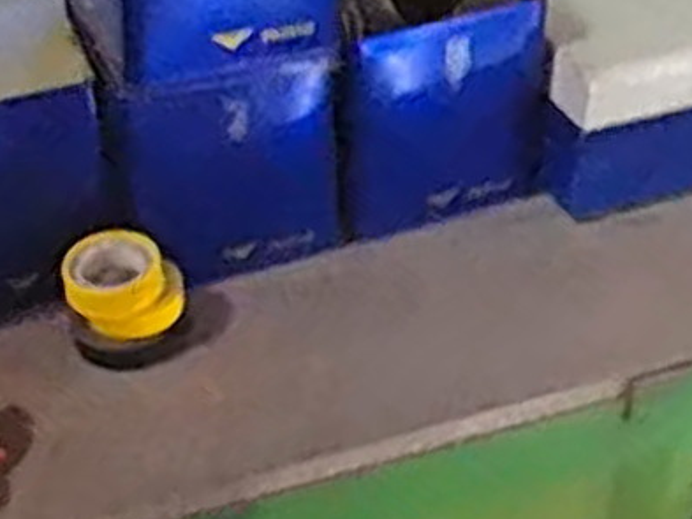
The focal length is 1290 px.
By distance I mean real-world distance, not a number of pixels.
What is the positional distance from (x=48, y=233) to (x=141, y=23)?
0.148m

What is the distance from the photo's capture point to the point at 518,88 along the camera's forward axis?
0.798 metres

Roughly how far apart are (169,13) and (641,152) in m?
0.310

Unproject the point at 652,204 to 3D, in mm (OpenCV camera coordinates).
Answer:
(194, -34, 825)

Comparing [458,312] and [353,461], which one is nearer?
[353,461]

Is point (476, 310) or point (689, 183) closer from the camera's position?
point (476, 310)

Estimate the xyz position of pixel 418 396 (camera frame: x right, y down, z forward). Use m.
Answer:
(0.039, 0.075, 0.700)

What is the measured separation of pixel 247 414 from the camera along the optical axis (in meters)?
0.679

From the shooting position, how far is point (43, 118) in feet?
2.331

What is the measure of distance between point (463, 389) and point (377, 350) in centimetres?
6.0

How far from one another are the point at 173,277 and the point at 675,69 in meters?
0.317

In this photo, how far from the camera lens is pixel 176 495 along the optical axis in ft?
2.099

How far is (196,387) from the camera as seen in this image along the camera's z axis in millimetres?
700

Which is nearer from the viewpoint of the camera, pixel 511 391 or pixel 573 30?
pixel 511 391

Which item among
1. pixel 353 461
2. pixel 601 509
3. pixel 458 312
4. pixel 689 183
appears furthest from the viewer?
pixel 601 509

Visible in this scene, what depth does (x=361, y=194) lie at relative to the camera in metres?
0.787

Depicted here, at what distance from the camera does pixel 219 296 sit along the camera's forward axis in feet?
2.495

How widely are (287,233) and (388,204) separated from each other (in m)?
0.067

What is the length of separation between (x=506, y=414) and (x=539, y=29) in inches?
9.40

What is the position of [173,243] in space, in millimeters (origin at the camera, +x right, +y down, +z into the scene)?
(-101, -9, 750)

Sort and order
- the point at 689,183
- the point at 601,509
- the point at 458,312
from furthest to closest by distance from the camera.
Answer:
1. the point at 601,509
2. the point at 689,183
3. the point at 458,312

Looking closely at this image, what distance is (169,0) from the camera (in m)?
0.662

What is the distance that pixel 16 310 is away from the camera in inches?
29.66
